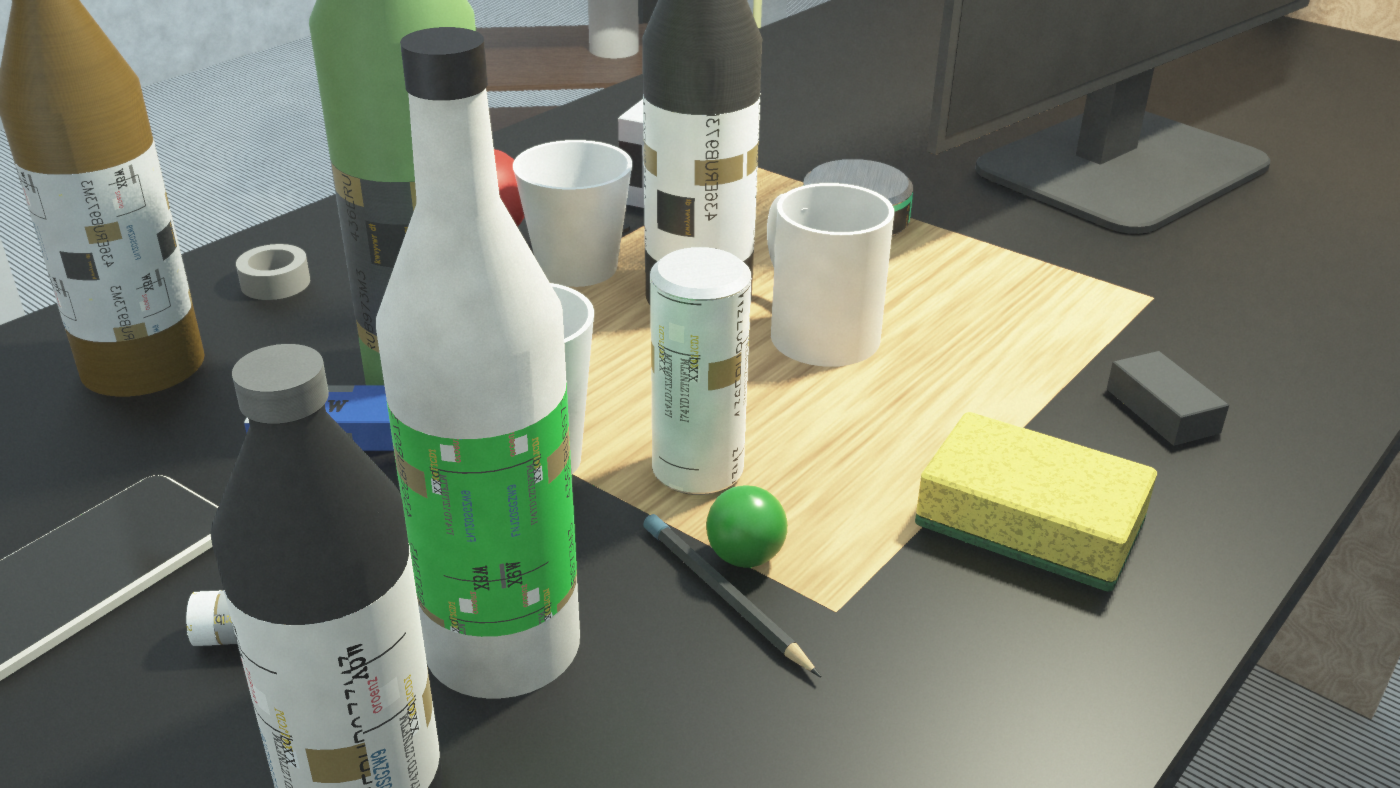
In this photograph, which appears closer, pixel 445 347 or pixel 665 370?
pixel 445 347

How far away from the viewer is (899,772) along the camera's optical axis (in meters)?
0.57

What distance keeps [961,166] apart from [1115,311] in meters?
0.25

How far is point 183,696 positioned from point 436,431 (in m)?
0.20

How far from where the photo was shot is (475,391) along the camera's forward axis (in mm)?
511

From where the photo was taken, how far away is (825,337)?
836 mm

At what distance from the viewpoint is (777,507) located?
2.196ft

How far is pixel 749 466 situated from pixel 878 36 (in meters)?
0.78

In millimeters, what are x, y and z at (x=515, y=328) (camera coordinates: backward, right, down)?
(-508, -72, -26)

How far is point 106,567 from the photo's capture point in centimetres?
66.7

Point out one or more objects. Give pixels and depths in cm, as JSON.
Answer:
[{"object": "mug", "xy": [829, 272], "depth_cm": 80.9}, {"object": "cup", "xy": [574, 215], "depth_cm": 89.0}]

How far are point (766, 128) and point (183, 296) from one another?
0.56 meters

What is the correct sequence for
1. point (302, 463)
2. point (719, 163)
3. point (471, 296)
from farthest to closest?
point (719, 163), point (471, 296), point (302, 463)

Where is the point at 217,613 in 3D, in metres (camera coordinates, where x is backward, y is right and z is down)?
(-0.619, -0.230, 0.105)

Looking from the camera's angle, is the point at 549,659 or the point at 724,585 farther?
the point at 724,585

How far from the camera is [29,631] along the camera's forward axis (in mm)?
628

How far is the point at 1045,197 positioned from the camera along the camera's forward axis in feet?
3.45

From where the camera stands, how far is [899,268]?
0.96m
